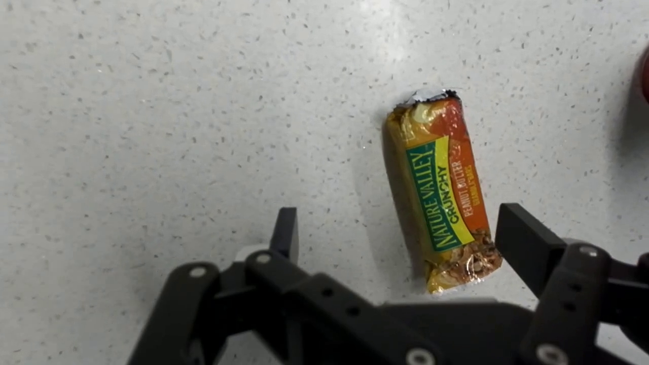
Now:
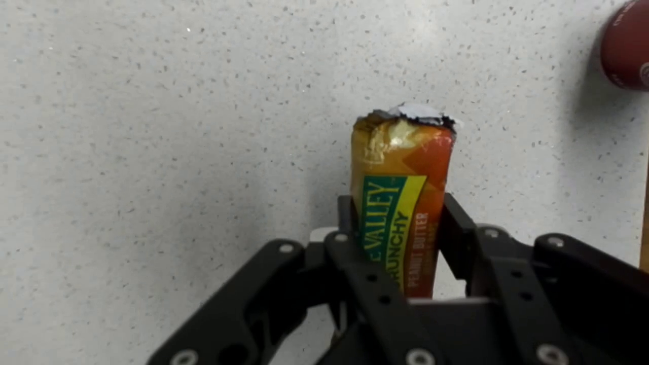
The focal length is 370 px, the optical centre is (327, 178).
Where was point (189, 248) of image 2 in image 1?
hidden
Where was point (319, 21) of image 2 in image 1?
[378, 79]
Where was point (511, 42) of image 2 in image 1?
[559, 81]
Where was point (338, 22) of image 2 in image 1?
[397, 78]
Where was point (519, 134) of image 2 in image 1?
[572, 165]
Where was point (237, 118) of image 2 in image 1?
[300, 183]
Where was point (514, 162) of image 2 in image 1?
[570, 193]
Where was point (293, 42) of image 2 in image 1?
[354, 102]
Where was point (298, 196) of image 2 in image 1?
[365, 253]
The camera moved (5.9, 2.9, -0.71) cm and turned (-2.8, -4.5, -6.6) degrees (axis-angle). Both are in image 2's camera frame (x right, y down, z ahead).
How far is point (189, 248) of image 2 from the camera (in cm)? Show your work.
Same point in image 1: hidden, so can't triangulate
Estimated depth ≈ 26.1 cm
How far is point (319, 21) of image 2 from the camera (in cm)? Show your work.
Same point in image 1: (378, 79)
Lens distortion: small
Corrected for the turn = (378, 79) rotated by (2.8, 4.5, 6.6) degrees = (421, 66)
Shift in x = 421 − 319 = 102 px
Pixels from centre = 421 − 327 = 94 px
Depth = (focal length × move right − pixels from centre × move ahead) ÷ shift = (370 × 5.9 − 94 × (-0.71)) ÷ 102 = (2183 − (-66.74)) ÷ 102 = 2249.74 ÷ 102 = 22.1 cm
